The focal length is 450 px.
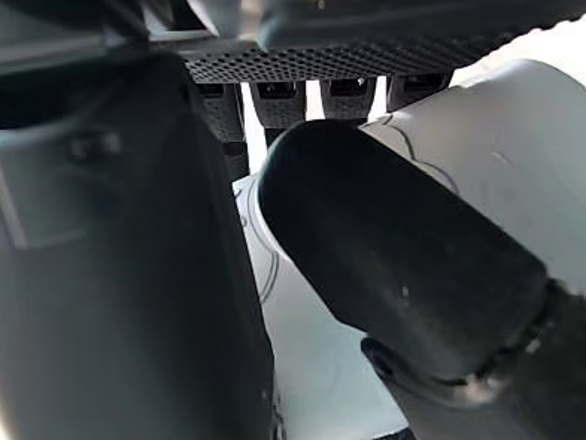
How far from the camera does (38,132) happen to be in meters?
0.045

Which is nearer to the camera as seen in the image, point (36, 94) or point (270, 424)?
point (36, 94)

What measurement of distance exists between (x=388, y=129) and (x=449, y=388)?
2.37 inches

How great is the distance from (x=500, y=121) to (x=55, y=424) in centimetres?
9.4

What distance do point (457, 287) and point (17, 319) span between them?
0.053 m

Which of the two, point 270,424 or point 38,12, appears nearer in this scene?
point 38,12

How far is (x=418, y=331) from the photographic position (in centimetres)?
6.0

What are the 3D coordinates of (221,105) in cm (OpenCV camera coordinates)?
(-1.9, -3.0, 11.9)

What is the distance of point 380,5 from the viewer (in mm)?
50

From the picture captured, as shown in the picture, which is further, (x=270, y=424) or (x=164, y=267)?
(x=270, y=424)

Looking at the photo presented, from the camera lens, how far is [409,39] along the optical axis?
64mm

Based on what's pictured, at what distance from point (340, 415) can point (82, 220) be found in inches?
2.55

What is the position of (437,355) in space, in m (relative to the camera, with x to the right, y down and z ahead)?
(0.019, 0.018, 0.060)

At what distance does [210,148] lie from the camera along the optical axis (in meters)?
0.064

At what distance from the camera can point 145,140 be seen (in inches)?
2.02

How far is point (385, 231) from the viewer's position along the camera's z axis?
2.46 inches

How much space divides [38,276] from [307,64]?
0.054 metres

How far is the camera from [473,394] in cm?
6.0

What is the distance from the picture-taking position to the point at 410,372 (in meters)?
0.064

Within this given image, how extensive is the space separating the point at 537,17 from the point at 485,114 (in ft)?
0.144

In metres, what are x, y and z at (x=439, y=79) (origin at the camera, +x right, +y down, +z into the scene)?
(0.034, -0.032, 0.102)
